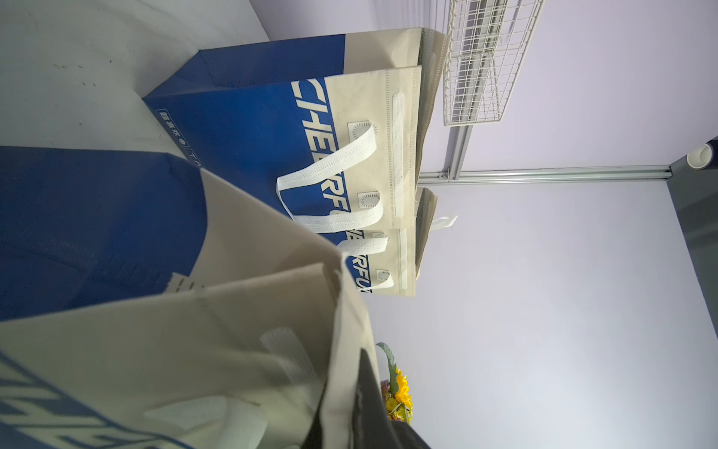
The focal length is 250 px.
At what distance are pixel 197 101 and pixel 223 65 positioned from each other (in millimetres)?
63

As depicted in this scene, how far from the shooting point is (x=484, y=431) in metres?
0.637

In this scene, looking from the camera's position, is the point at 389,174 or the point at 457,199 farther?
the point at 457,199

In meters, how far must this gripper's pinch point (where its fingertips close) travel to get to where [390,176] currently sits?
0.225

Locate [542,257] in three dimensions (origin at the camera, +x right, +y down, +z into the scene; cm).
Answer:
(54.5, 9.7, 72.7)

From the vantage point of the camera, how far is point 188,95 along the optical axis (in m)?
0.241

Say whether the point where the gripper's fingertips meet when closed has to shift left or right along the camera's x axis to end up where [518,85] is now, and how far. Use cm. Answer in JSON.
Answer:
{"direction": "right", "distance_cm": 35.1}

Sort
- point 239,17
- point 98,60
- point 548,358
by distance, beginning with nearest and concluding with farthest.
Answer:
1. point 98,60
2. point 239,17
3. point 548,358

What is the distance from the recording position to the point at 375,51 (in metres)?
0.252

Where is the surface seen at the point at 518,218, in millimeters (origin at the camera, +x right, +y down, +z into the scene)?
(510, -9, 775)

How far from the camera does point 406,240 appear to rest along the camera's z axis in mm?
406

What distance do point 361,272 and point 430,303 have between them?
1.259 ft

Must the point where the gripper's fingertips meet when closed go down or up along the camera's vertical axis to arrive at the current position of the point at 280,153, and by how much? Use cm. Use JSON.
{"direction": "up", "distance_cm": 11.9}

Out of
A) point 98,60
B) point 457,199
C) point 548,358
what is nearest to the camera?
point 98,60

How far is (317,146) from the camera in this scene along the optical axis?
267 millimetres

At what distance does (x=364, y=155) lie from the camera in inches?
10.28

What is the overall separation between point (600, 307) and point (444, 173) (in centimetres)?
53.0

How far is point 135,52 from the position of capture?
25.0 centimetres

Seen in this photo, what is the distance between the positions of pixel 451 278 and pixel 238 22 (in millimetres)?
757

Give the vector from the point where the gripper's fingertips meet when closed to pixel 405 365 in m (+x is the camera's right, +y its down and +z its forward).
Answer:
(0.151, 0.336, 0.628)

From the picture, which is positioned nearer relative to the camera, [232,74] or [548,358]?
[232,74]

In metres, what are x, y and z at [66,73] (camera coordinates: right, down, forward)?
(-0.230, -0.111, 0.202)

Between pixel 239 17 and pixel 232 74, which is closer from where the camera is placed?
pixel 232 74

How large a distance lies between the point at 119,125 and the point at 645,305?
1081 millimetres

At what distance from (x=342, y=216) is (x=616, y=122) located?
2.383 feet

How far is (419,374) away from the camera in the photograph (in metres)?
0.708

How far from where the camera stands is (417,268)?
471 mm
